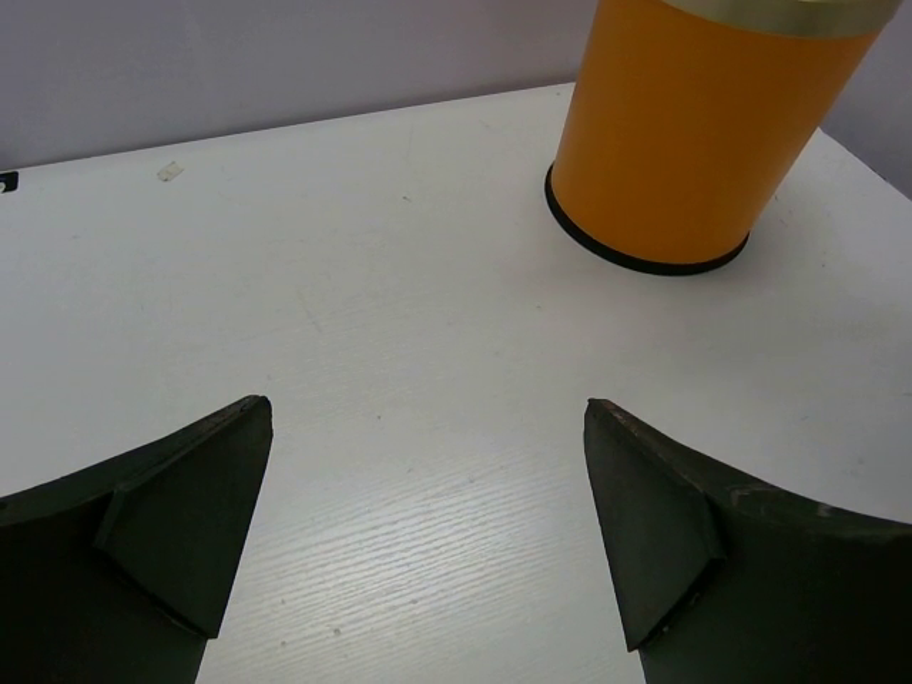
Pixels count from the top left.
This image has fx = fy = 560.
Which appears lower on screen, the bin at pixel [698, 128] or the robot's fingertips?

the robot's fingertips

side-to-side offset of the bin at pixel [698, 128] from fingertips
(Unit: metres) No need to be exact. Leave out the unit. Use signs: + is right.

0.21

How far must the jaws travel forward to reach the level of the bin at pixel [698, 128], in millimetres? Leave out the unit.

340

